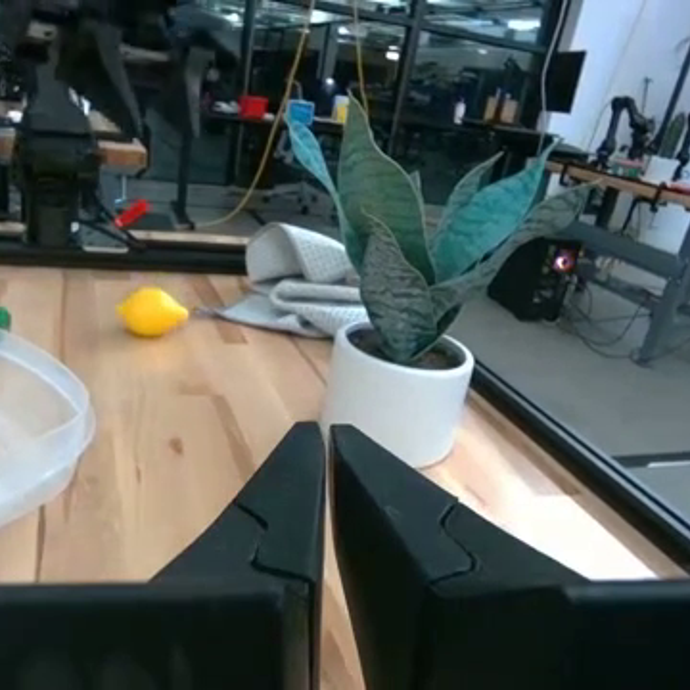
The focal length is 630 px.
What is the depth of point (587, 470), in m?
0.446
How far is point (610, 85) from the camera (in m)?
3.924
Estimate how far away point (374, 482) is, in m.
0.081
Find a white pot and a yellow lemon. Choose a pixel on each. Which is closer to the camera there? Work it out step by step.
White pot: at (401, 401), depth ≈ 41.4 cm
Yellow lemon: at (154, 315), depth ≈ 55.3 cm
Comparison: 41.4 < 55.3
Closer to the camera: white pot
